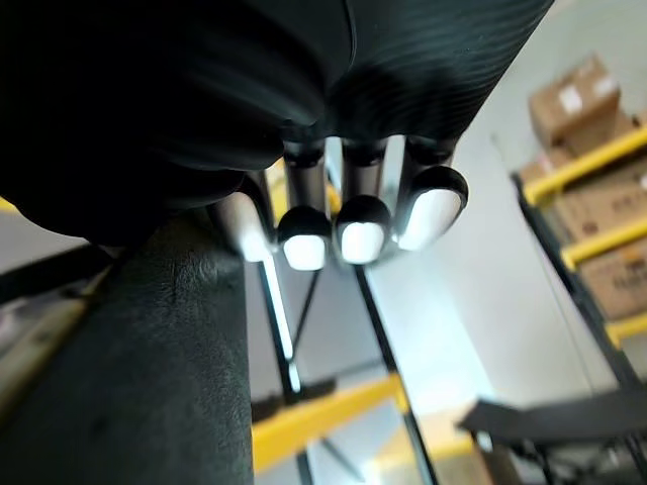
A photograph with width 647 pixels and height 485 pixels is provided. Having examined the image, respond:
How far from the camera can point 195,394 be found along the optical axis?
0.08 m

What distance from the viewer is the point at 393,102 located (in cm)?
7.3

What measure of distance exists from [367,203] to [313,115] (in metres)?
0.05

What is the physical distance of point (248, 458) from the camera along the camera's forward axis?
9.2cm

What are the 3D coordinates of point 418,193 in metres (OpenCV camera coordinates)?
(0.032, -0.020, 0.099)

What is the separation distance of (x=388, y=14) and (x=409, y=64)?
1.2 centimetres

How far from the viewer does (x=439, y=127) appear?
8.2cm

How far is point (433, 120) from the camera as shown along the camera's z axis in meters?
0.08

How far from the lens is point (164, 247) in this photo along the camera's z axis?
7.9 centimetres

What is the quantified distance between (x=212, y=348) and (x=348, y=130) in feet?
0.24

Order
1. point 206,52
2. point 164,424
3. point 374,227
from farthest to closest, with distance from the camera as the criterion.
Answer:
point 374,227
point 164,424
point 206,52

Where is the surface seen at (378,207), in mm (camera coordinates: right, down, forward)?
(22, -18, 110)

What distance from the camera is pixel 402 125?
81 mm

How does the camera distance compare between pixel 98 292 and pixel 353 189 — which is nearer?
pixel 98 292

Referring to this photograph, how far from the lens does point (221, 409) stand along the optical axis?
83 millimetres

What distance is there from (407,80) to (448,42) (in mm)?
10

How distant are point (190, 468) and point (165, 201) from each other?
2.36 inches

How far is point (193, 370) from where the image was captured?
0.08m

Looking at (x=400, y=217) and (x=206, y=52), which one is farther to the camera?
(x=400, y=217)

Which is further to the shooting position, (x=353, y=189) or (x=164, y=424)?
(x=353, y=189)

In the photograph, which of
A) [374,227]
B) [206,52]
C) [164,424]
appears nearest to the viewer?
[206,52]

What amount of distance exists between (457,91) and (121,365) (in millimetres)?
94

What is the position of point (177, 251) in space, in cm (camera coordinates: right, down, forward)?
(-3.8, -0.2, 8.3)
